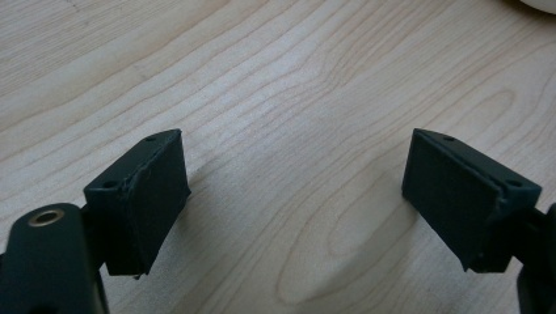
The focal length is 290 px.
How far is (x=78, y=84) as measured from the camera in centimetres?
12.1

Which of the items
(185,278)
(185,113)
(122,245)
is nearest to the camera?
(122,245)

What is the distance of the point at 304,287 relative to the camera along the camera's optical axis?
0.093 m

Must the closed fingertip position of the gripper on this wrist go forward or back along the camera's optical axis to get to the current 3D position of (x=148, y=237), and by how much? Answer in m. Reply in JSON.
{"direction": "back", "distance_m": 0.042}

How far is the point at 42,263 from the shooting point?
45 mm

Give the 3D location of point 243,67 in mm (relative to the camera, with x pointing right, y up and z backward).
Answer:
(-16, 40, -128)

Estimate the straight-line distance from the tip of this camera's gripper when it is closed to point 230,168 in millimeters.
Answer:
25

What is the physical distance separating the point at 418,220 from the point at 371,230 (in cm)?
1.8

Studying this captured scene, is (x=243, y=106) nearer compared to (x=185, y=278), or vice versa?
(x=185, y=278)

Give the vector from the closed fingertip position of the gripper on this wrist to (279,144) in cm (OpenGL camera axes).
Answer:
(-0.4, 0.0, -0.5)

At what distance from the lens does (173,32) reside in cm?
13.5

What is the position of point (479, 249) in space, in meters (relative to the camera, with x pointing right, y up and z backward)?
(0.043, -0.020, -0.061)

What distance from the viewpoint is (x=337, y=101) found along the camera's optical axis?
4.80 inches

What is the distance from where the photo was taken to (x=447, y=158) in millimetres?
70

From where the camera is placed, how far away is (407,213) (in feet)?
0.339

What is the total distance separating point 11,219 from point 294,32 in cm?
13.5

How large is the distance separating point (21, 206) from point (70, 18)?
0.092 meters

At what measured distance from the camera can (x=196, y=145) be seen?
0.367 ft

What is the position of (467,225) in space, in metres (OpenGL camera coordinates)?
(0.043, -0.015, -0.064)

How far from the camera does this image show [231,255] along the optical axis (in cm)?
9.6

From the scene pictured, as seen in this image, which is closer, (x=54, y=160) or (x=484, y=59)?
(x=54, y=160)

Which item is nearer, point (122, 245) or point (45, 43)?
point (122, 245)

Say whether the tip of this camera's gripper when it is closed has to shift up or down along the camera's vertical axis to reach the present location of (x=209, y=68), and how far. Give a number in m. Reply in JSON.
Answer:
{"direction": "up", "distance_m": 0.035}

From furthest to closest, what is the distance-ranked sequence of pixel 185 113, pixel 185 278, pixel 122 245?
pixel 185 113 > pixel 185 278 > pixel 122 245

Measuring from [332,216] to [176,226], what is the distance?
0.055 meters

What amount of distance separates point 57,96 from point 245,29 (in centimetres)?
8.7

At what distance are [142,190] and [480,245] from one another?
0.245 ft
